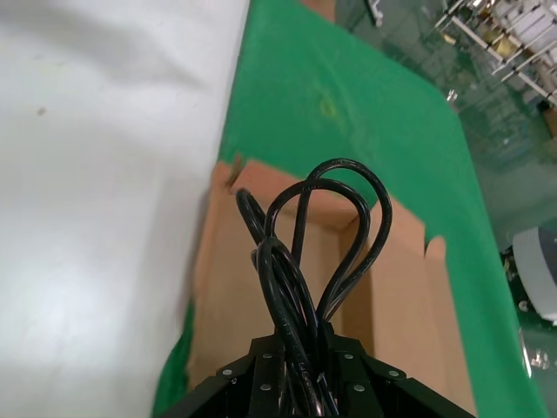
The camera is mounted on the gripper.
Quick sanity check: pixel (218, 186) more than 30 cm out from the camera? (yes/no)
Yes.
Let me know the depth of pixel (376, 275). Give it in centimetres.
About 41.6 cm.
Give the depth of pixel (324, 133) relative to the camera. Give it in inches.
About 22.3 in.
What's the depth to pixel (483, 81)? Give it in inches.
About 145.3 in.
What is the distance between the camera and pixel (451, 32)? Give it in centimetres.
About 389.3 cm.
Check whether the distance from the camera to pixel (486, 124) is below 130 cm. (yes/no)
No.
